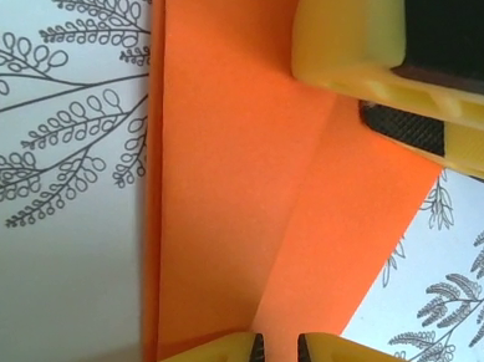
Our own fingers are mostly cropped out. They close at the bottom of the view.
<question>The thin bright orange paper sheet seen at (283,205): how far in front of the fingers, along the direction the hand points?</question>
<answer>Roughly 2.0 centimeters</answer>
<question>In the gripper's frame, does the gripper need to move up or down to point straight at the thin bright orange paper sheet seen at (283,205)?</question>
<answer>Up</answer>
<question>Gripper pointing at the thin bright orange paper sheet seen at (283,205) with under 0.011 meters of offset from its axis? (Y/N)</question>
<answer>N</answer>
